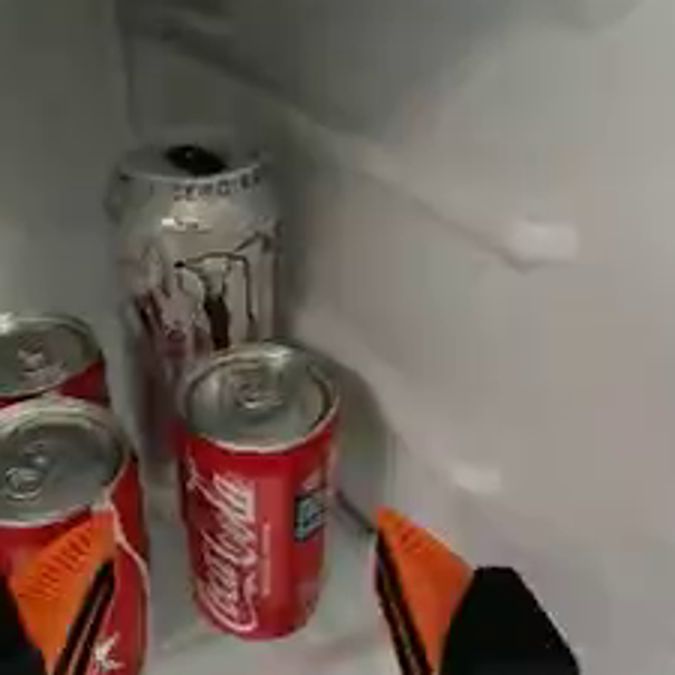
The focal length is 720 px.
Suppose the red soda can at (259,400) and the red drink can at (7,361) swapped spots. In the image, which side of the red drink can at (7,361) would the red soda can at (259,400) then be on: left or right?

left

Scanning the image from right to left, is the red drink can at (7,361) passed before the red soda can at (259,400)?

no

